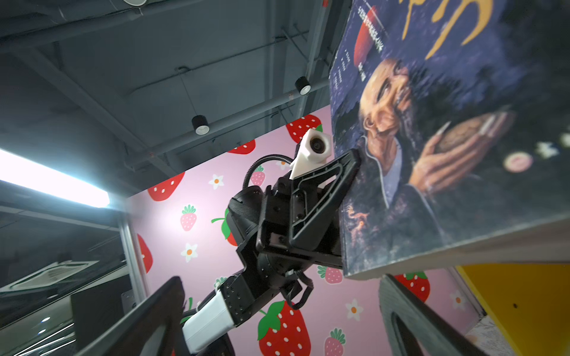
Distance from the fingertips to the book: 11.2 cm.
